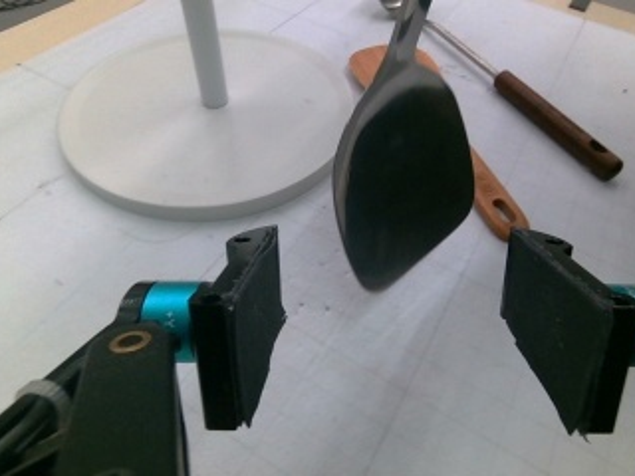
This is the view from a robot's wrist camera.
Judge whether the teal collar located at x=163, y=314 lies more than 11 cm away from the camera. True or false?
False.
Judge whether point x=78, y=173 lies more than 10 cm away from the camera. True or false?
True.
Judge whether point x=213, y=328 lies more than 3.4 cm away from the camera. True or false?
True.
